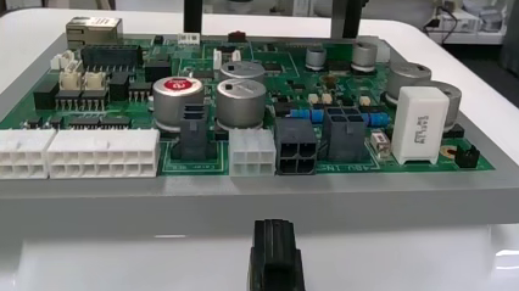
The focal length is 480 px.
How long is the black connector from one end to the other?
1.9 centimeters
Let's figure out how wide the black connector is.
1.3 centimeters
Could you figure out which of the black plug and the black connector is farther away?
the black connector
